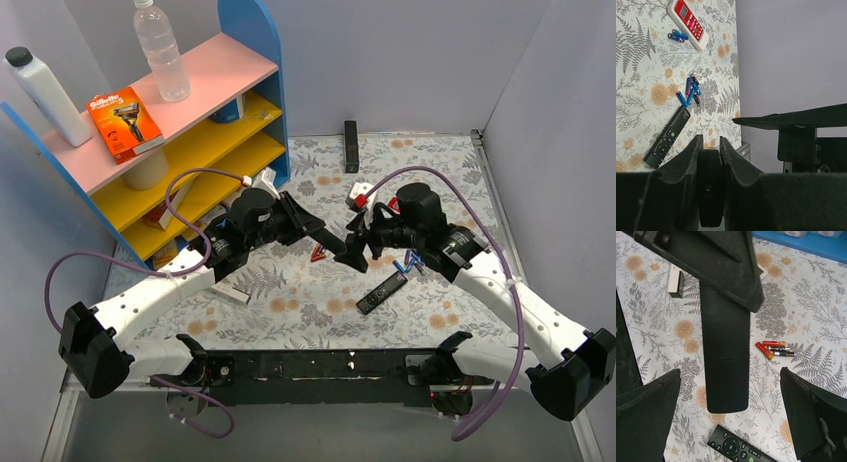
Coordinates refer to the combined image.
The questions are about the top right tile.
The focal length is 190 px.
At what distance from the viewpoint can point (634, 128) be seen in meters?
0.337

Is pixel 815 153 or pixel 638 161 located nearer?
pixel 815 153

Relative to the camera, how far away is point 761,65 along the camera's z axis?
697 mm

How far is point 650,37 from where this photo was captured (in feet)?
1.177

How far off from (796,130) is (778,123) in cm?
4.6

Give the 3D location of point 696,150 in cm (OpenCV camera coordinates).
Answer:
(-2.0, 2.0, 10.8)

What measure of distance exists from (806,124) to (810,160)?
1.82 inches

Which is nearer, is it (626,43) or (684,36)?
(626,43)

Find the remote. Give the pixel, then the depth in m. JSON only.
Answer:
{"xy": [667, 137], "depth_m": 0.394}

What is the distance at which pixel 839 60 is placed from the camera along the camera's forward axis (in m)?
0.589

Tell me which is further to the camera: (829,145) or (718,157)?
(829,145)

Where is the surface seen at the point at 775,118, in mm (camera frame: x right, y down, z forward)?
(46, 4, 201)

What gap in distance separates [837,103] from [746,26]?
1.323ft

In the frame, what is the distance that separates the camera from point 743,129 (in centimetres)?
78.7

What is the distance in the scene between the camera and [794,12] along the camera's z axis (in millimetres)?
621

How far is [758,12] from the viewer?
2.197ft

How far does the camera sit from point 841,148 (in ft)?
0.685

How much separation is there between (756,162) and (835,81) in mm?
419
